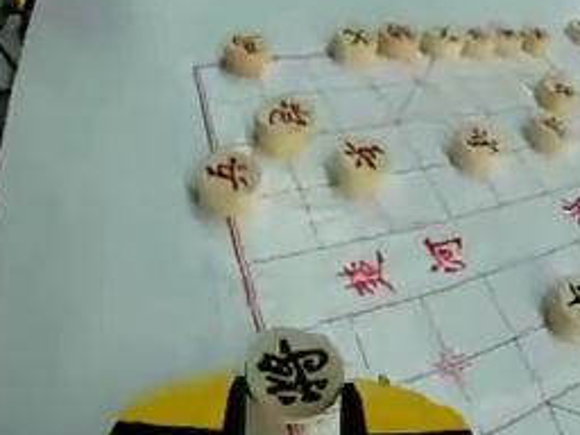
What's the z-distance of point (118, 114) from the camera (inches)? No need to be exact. Somewhere near 9 inches.
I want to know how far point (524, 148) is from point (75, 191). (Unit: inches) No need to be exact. They're about 9 inches apart.
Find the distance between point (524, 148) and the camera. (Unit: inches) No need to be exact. I'd estimate 9 inches.
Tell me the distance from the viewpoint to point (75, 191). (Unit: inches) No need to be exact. Roughly 7 inches.
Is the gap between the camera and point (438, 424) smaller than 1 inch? No.
